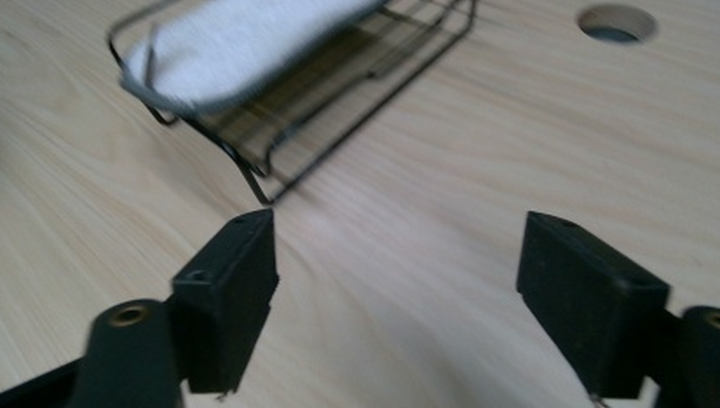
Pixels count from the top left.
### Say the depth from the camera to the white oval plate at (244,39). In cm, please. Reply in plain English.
The white oval plate at (244,39) sits 19.1 centimetres from the camera.

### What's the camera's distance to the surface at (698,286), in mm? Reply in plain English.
The distance between the lens and the surface at (698,286) is 156 millimetres.

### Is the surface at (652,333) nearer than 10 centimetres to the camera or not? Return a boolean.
true

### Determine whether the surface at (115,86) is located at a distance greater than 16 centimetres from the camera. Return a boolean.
true

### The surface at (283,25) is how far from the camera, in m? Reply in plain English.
From the viewpoint of this photo, the surface at (283,25) is 0.196 metres away.

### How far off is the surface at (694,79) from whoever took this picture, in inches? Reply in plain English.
The range from the camera to the surface at (694,79) is 8.6 inches.

